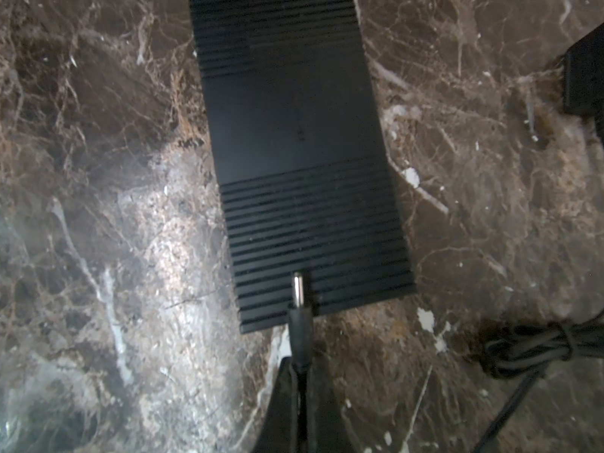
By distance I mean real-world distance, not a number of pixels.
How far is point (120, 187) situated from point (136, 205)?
0.035 feet

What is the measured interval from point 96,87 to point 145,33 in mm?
34

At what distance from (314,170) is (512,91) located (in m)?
0.120

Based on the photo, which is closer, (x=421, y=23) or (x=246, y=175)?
(x=246, y=175)

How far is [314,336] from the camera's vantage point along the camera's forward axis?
115mm

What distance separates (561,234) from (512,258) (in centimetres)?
2.9

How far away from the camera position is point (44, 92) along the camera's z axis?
11.9 centimetres

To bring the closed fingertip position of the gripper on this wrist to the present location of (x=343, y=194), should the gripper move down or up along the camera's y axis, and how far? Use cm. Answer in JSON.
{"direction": "up", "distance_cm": 6.1}

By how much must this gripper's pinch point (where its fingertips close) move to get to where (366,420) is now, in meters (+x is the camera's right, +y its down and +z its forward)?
(0.029, 0.031, 0.019)

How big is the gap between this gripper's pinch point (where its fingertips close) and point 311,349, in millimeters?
13

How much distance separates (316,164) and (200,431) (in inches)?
4.57

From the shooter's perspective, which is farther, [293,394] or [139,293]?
[139,293]

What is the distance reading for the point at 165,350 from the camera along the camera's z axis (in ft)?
0.366

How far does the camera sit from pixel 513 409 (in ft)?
0.386

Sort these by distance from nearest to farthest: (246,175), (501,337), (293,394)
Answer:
(293,394) → (246,175) → (501,337)

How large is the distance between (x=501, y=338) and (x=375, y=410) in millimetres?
67

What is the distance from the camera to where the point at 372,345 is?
0.117m

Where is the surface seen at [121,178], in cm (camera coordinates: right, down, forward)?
(-8.3, -2.1, 11.7)

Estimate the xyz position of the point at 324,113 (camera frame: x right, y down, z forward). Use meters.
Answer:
(0.009, -0.044, 0.104)

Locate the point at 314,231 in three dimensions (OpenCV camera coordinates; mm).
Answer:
(5, 2, 93)

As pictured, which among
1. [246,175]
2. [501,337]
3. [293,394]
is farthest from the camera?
[501,337]

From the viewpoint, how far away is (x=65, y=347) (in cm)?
11.0

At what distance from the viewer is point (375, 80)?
128 millimetres

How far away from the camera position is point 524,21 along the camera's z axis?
0.448 ft

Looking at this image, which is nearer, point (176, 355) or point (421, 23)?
point (176, 355)

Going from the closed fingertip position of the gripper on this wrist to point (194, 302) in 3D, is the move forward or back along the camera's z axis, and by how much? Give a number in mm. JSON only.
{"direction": "forward", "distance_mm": 19}

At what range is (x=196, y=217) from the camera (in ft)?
0.385
